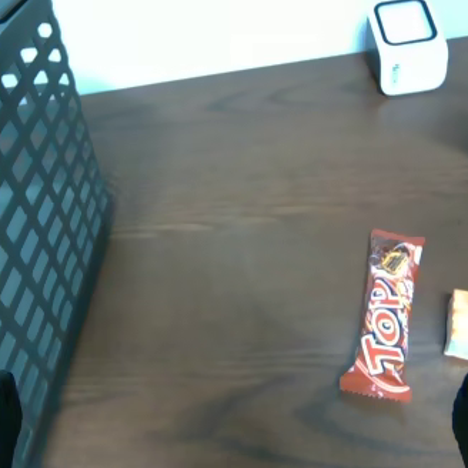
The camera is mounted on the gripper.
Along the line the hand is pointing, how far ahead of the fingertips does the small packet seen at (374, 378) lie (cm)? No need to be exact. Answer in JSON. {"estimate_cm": 20}
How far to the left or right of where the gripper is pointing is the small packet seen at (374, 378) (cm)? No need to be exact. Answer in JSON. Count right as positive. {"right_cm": 11}
